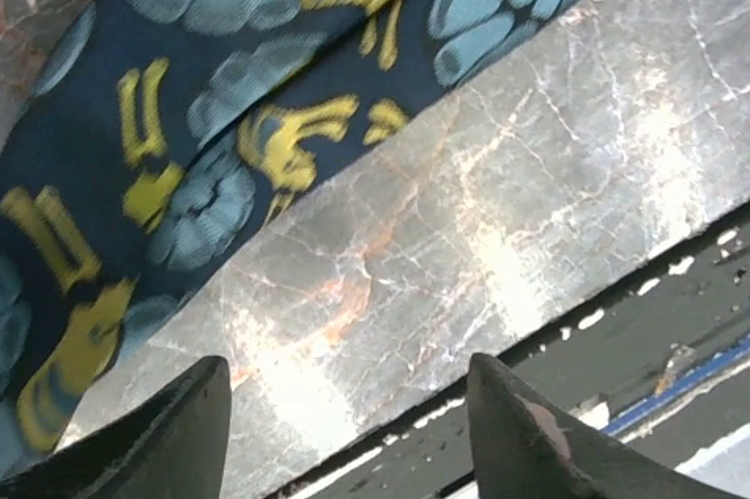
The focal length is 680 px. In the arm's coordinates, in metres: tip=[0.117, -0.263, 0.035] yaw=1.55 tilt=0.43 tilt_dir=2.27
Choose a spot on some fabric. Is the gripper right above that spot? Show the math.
Fabric: pixel (290, 22)
Where the gripper would land: (308, 293)
Error right in the image ~ -0.002 m
Error up in the image ~ 0.067 m
Image right, in the arm's axes = (cos(yaw), sin(yaw)) = (cos(1.55), sin(1.55)) = (0.021, 1.000)
Image up, in the arm's axes = (-sin(yaw), cos(yaw)) = (-1.000, 0.021)
Move = error right * image right + error up * image up = -0.002 * (0.021, 1.000) + 0.067 * (-1.000, 0.021) = (-0.067, -0.001) m
Target = tip + move = (0.117, -0.263) + (-0.067, -0.001) = (0.050, -0.264) m
Length of the move = sqrt((-0.067)**2 + (-0.001)**2) = 0.067 m
Lined up (within 0.02 m)? 0.067 >= 0.02, so no
